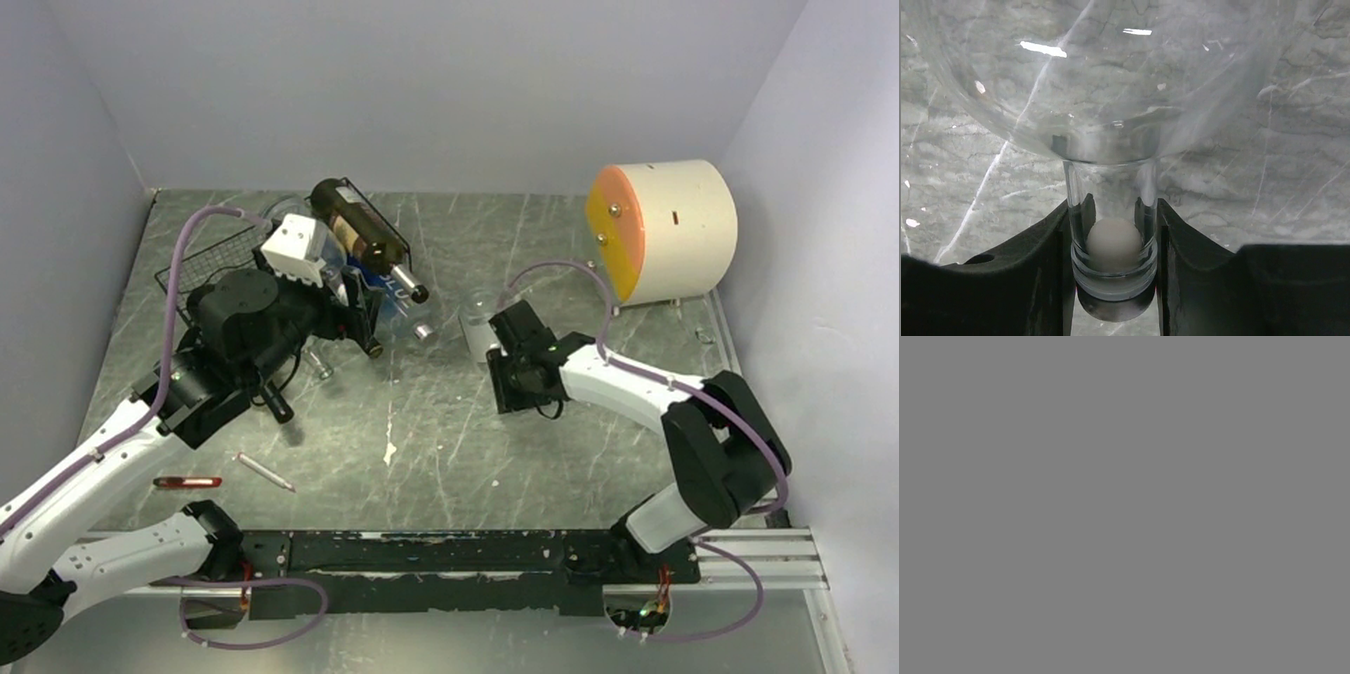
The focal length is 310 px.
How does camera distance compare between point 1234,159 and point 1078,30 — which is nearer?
point 1078,30

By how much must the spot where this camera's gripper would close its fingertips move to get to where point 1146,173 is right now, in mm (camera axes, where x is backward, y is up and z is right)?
(5, 16, 13)

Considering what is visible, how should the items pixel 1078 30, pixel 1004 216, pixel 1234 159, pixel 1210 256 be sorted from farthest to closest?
pixel 1004 216
pixel 1234 159
pixel 1078 30
pixel 1210 256

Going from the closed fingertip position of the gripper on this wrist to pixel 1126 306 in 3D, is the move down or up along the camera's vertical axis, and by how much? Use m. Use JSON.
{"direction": "down", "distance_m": 0.035}

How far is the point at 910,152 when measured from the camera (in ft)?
0.538

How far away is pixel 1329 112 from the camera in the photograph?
0.136 meters

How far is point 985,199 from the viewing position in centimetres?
17.4

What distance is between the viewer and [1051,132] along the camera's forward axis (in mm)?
151

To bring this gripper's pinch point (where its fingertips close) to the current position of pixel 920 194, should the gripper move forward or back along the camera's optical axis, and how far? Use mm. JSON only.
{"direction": "forward", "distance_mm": 27}

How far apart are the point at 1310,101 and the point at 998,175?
15.9cm

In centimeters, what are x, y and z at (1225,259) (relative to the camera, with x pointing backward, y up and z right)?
(-7.0, -2.1, 2.3)

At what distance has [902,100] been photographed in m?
0.150

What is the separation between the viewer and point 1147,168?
0.482 ft

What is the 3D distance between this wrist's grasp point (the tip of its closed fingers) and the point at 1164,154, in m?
0.033

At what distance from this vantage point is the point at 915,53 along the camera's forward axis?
13.9cm

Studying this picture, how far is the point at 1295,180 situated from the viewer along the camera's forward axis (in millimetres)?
152

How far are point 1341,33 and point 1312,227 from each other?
0.326 ft

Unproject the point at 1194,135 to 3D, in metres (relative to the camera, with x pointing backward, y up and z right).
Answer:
(-0.146, 0.016, 0.033)

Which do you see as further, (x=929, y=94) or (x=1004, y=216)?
(x=1004, y=216)

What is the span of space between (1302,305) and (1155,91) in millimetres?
118

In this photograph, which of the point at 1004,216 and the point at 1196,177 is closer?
the point at 1196,177

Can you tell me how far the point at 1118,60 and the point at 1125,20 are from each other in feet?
0.052

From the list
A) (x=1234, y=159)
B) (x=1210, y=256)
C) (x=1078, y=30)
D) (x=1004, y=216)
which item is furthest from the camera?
(x=1004, y=216)

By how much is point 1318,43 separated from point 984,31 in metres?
0.142

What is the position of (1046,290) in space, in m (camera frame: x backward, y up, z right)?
(-0.085, -0.034, -0.022)

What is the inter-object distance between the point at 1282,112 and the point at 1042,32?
113 mm

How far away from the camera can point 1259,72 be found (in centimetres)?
13.0
